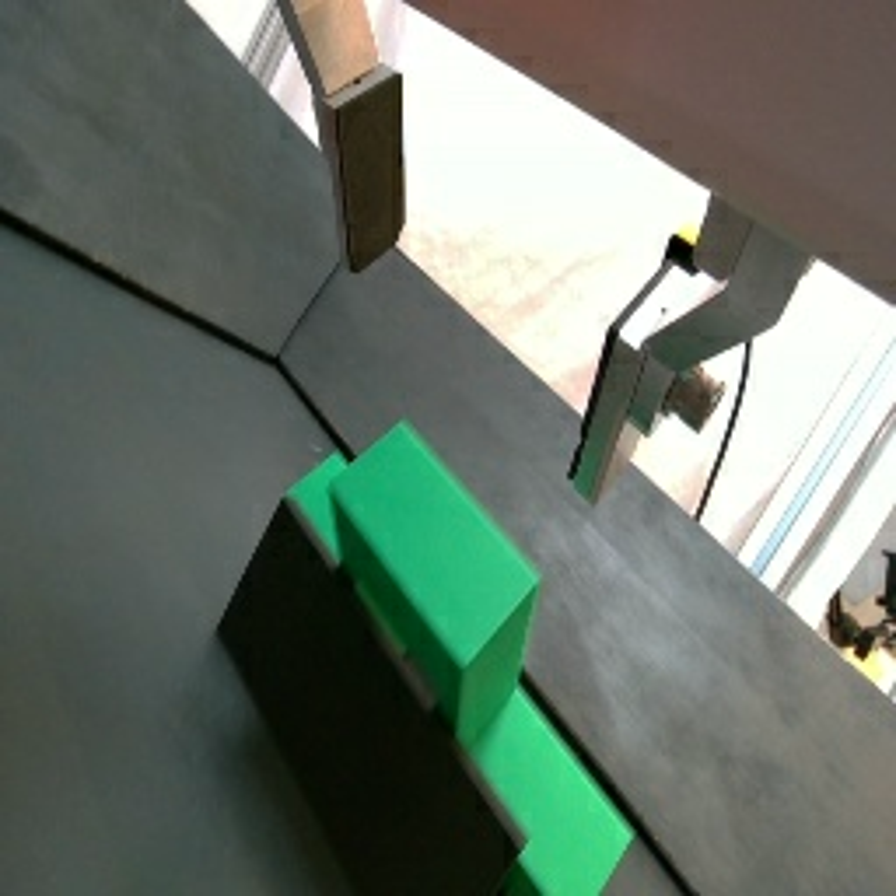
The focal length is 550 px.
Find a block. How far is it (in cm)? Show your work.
Location: (414, 544)
Edge pixels: (385, 616), (504, 536)
Apparent size = √((504 − 385)² + (616 − 536)²) = 143 px
True size ≈ 4.2 cm
Distance = focal length × true size ÷ apparent size = 550 × 4.2 ÷ 143 = 16.2 cm
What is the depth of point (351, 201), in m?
0.147
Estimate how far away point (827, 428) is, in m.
0.485
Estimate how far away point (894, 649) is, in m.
0.966
